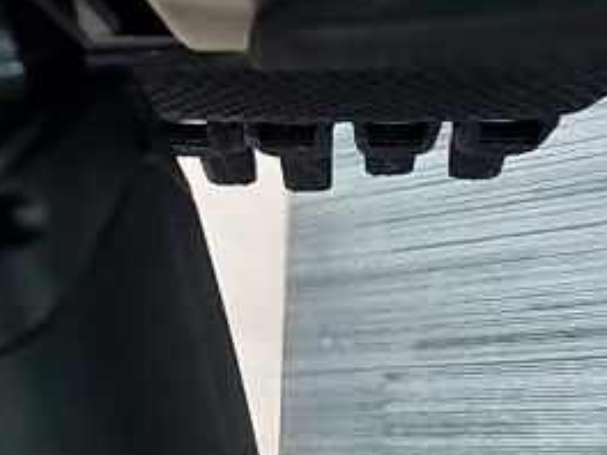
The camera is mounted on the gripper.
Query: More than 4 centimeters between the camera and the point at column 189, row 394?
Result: Yes.
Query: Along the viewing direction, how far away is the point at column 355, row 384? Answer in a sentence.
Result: The point at column 355, row 384 appears at a camera distance of 67 centimeters.
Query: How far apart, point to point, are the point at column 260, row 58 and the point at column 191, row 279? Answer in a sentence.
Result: Going straight from the point at column 260, row 58 to the point at column 191, row 279 covers 2 centimeters.
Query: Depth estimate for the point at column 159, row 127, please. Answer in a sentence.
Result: The depth of the point at column 159, row 127 is 7 centimeters.
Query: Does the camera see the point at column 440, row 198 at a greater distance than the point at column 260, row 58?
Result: Yes.
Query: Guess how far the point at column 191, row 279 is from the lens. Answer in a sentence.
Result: The point at column 191, row 279 appears at a camera distance of 7 centimeters.
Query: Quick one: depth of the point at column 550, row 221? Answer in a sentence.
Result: The point at column 550, row 221 sits 62 centimeters from the camera.
